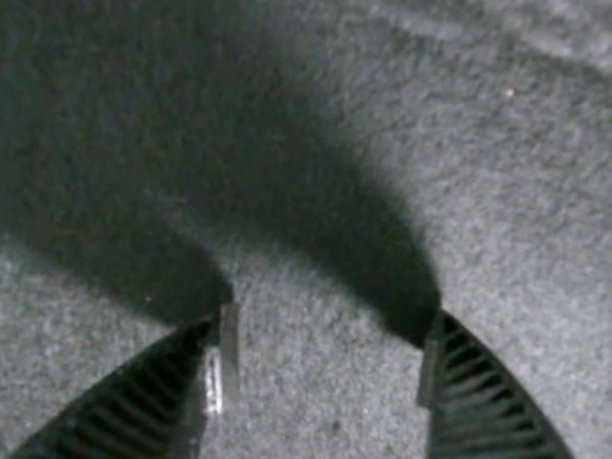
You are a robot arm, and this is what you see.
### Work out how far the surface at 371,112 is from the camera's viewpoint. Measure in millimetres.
110 millimetres

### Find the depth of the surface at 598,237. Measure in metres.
0.12 metres

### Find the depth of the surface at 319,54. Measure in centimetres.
11 centimetres

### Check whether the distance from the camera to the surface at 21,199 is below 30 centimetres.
Yes

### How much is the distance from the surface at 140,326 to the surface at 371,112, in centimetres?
6 centimetres

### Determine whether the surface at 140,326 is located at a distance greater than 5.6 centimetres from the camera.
Yes

